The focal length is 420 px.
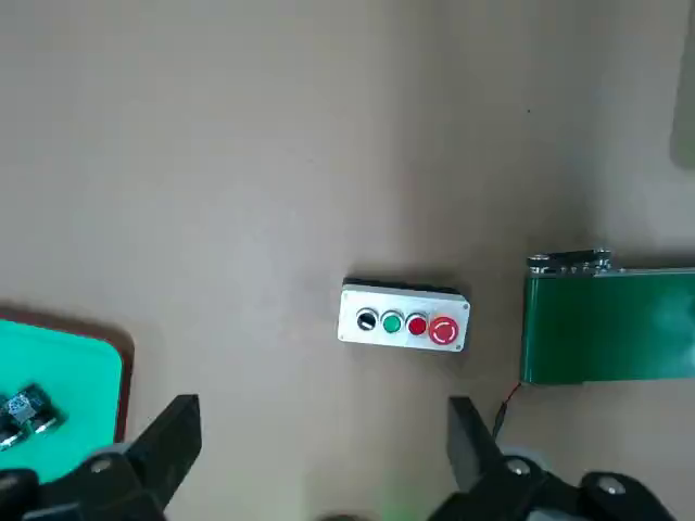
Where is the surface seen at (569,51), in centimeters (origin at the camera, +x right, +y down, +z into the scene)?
(28.8, -28.1, 54.5)

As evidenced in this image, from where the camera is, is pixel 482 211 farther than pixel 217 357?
No

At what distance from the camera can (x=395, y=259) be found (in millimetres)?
608

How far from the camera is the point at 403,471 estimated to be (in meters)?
0.69

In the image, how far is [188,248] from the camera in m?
0.60

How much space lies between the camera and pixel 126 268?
609 millimetres

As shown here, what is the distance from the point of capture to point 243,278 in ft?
2.01

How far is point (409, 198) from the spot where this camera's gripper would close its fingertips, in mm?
465

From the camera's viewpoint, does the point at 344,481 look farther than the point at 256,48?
Yes

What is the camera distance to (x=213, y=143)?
57.0 cm

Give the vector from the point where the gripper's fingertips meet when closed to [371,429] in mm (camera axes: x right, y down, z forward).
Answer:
(44, 208, 512)

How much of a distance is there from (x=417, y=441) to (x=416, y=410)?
54 mm

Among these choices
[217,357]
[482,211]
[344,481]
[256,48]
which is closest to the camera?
[256,48]

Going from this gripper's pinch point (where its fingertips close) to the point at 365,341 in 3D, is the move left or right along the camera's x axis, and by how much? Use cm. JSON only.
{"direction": "right", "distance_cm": 3.0}

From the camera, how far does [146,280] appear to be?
0.61 metres

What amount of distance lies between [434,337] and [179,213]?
1.277 feet

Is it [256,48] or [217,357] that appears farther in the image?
[217,357]

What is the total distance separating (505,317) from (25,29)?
756mm

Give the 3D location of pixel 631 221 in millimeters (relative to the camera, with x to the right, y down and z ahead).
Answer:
(403, -64, 596)

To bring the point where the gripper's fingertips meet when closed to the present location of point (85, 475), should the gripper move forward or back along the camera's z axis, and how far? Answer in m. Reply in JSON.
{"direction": "back", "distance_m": 0.063}

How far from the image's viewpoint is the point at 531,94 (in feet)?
1.83

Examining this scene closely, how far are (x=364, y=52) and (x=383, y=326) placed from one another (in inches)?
14.04

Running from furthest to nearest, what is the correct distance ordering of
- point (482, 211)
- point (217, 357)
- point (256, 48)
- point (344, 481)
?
point (344, 481) > point (217, 357) > point (482, 211) > point (256, 48)

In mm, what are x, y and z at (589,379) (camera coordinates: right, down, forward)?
(331, 156, 577)

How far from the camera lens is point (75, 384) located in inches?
25.27

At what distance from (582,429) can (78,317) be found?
2.628 ft

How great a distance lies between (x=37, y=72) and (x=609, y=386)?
36.82 inches
